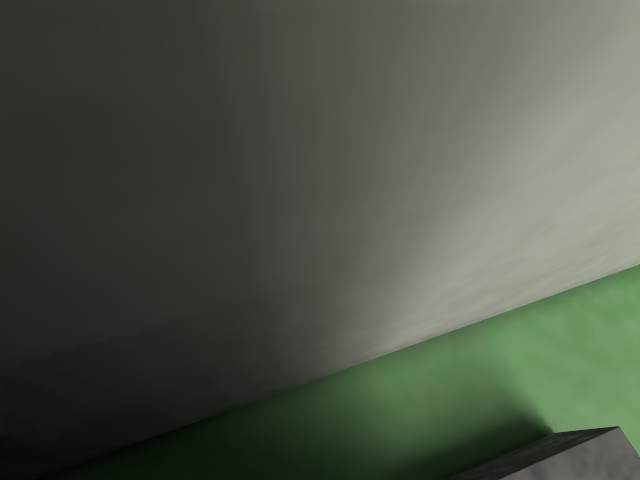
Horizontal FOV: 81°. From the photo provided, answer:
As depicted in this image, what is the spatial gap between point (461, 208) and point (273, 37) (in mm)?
191

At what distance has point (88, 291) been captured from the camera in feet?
0.654

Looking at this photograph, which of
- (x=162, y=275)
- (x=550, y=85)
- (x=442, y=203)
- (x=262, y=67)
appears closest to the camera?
(x=262, y=67)

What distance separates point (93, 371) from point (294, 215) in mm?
218

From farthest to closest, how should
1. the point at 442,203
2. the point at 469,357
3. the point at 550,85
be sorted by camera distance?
1. the point at 469,357
2. the point at 442,203
3. the point at 550,85

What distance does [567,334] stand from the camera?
68.6 cm

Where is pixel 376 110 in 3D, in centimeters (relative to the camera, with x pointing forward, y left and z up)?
(15.7, -2.4, 5.4)

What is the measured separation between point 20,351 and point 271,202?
185 millimetres

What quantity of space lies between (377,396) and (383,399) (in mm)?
11

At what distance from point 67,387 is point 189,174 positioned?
0.843 feet

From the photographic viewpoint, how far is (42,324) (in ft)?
0.694

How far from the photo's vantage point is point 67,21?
0.313ft

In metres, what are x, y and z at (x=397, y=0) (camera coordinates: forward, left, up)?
(0.120, -0.025, 0.076)

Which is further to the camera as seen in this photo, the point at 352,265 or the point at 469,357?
the point at 469,357

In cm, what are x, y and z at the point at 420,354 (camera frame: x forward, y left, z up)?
(66.6, -17.7, -20.2)

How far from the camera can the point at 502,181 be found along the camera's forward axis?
0.250 meters

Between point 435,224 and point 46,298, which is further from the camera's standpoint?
point 435,224

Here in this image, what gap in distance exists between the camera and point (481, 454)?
590mm

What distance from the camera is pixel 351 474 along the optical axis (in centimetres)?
57.6

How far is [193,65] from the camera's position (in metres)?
0.116

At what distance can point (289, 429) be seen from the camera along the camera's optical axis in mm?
606

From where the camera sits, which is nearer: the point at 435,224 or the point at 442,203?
the point at 442,203

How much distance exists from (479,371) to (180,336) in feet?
1.799
